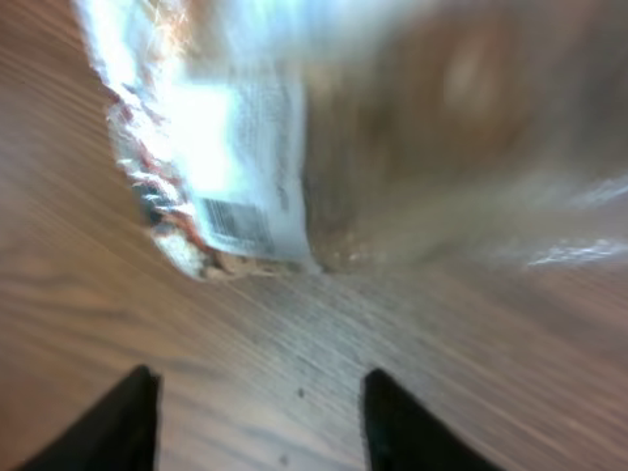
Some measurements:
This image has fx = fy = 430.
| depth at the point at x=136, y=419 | 7.5 centimeters |
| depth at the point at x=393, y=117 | 12.8 centimeters |
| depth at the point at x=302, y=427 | 16.6 centimeters |
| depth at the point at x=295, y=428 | 16.8 centimeters |
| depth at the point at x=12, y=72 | 16.1 centimeters |
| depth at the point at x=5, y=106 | 16.6 centimeters |
